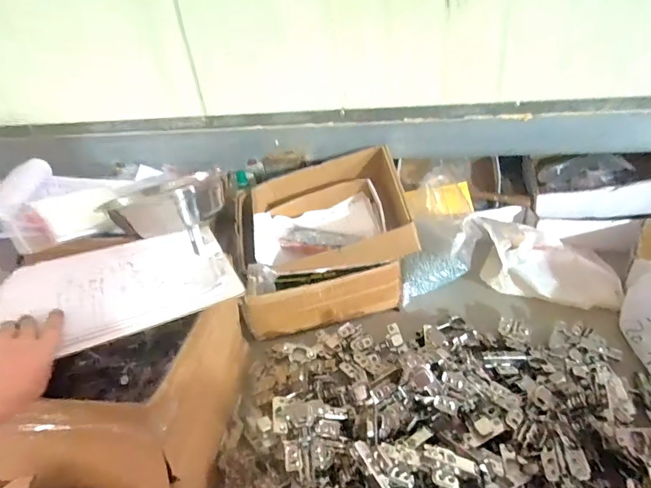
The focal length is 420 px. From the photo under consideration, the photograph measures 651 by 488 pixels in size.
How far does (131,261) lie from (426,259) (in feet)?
1.893

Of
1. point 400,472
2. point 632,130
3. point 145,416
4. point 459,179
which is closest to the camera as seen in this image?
point 145,416

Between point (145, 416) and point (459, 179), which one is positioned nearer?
point (145, 416)

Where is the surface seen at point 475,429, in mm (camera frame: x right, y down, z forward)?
(209, 258, 581)

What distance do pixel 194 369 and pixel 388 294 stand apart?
420 millimetres

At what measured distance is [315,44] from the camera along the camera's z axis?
79.2 centimetres

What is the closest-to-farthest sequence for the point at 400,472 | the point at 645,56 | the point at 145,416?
1. the point at 145,416
2. the point at 400,472
3. the point at 645,56

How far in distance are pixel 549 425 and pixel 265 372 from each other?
44.5cm

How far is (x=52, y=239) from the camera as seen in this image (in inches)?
28.78

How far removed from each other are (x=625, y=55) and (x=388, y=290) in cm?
58.8

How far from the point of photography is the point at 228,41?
32.16 inches

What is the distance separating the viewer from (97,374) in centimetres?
56.4

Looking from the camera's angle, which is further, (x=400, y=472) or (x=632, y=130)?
(x=632, y=130)

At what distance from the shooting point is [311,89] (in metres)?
0.836

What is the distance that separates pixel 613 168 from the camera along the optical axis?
93.5 centimetres

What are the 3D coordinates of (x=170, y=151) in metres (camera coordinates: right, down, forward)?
(-0.352, -0.211, 0.949)

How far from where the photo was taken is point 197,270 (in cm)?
60.5

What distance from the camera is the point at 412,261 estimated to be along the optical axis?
0.907 metres

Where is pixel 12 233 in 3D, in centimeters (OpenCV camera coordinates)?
(-53.1, -1.8, 70.7)

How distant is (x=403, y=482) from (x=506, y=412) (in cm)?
18.7

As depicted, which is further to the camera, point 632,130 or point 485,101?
point 632,130

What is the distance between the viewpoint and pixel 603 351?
719 millimetres

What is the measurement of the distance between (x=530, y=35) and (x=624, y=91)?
20.7 cm
